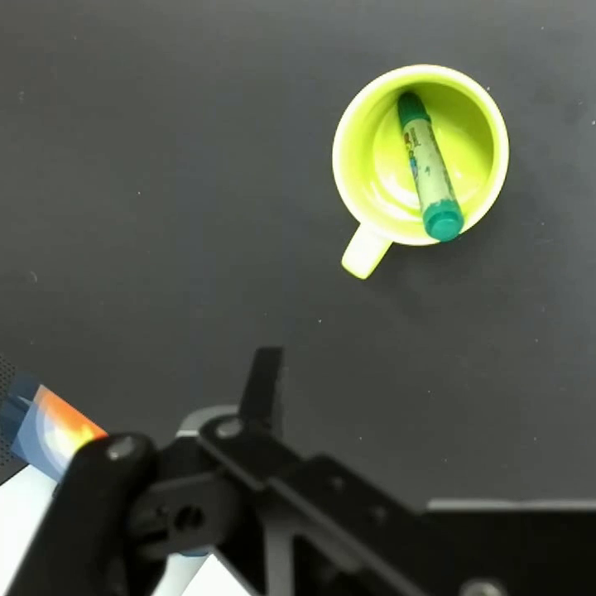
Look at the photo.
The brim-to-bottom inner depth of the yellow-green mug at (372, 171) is 92 millimeters.
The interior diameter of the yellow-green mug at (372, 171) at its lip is 78 millimeters.
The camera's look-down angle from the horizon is 67 degrees.
